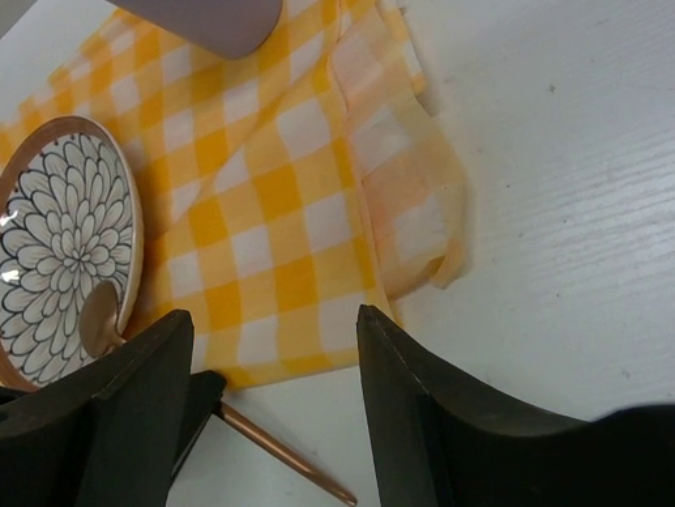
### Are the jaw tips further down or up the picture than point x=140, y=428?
up

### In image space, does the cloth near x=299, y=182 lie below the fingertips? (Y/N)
N

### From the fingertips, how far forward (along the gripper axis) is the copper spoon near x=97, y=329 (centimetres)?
around 8.7 cm

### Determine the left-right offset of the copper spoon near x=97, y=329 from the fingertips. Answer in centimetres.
11.5 cm to the left

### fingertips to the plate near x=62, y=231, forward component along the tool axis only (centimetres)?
around 19.4 cm

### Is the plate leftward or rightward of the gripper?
left

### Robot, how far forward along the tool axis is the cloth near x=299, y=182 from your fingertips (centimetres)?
around 11.9 cm

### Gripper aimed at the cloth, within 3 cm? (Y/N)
N

